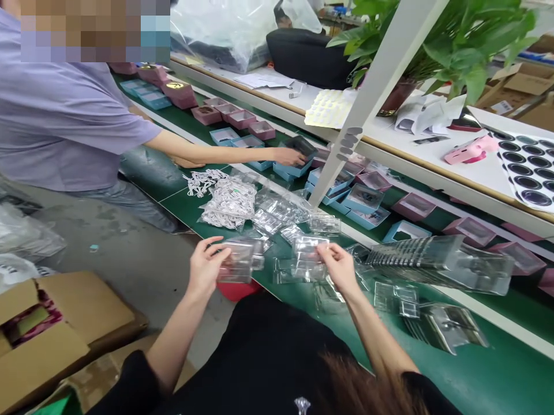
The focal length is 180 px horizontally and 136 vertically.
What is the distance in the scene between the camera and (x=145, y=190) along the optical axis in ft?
3.050

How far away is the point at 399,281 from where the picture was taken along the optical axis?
1.985 feet

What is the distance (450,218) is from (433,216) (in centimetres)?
9.1

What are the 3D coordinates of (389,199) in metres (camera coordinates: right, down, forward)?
(0.563, -0.053, 0.880)

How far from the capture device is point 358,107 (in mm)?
320

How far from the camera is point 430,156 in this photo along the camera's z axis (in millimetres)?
363

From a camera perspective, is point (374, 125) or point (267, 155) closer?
point (374, 125)

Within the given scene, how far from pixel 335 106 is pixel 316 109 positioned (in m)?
0.047

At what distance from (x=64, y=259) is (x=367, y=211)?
2350 mm

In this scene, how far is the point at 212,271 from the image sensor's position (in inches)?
13.35

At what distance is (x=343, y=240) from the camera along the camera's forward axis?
724 millimetres

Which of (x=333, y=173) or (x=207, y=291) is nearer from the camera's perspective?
(x=207, y=291)

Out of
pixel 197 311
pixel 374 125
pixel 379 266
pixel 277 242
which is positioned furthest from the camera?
pixel 277 242

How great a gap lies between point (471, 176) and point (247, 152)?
57.4 cm

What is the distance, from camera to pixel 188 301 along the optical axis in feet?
1.021

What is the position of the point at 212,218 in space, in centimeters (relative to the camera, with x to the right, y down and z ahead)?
(-25.4, 5.8, 73.1)

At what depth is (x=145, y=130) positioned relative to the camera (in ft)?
1.546

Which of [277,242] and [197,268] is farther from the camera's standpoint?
[277,242]

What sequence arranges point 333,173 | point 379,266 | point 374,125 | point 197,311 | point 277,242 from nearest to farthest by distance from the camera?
point 197,311 → point 374,125 → point 333,173 → point 379,266 → point 277,242

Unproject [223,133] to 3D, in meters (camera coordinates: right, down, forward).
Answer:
(-0.309, -0.565, 1.061)

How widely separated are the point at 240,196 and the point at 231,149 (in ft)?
0.742

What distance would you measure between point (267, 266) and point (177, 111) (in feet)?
5.018

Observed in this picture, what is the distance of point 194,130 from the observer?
52.89 inches
